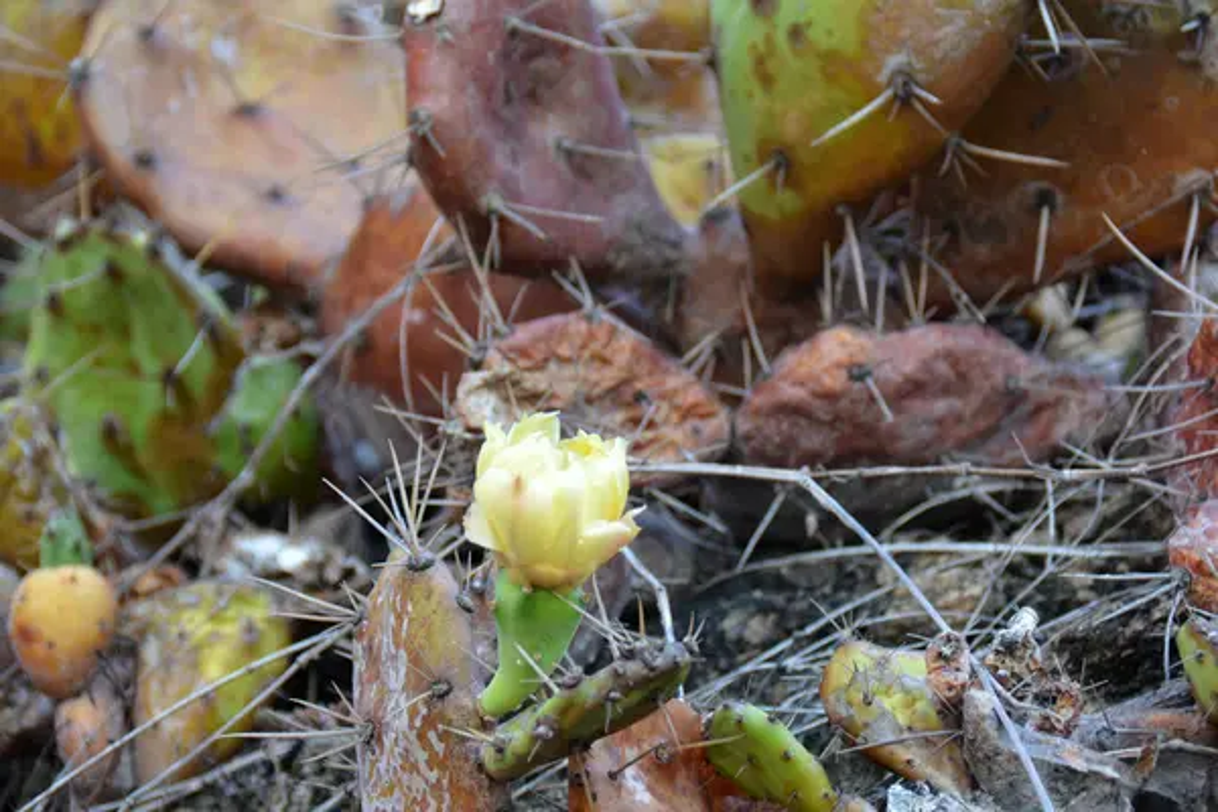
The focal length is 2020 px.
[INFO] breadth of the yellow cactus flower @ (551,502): 3.7 cm.
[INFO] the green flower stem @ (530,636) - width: 1.6 cm.
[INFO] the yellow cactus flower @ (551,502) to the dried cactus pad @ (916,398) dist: 19.5 cm.
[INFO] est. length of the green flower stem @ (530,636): 2.9 cm.
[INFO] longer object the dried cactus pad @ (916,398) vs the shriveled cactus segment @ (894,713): The dried cactus pad.
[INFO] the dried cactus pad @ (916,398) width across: 3.8 cm.
